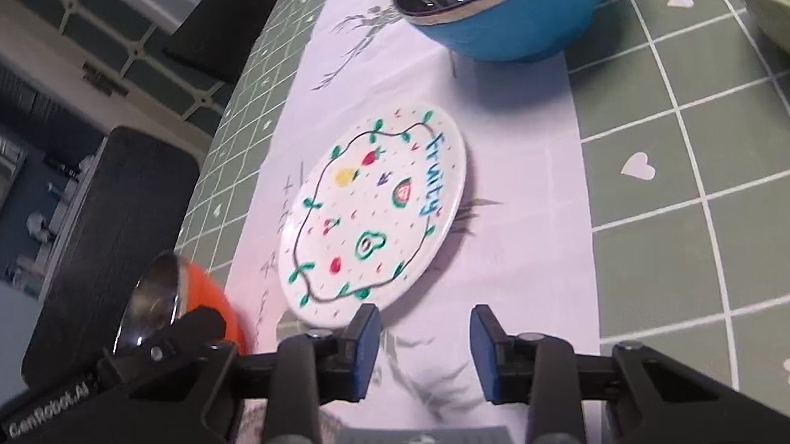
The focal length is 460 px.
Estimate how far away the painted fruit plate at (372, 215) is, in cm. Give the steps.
Real size ≈ 14.2 cm
Edge pixels: (309, 323), (434, 106)
Size in the image = √((434 − 309)² + (323 − 106)²) = 250 px
Depth = focal length × real size ÷ size in the image = 460 × 14.2 ÷ 250 = 26.1 cm
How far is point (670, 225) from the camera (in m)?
0.155
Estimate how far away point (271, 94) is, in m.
0.501
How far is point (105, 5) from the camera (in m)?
1.223
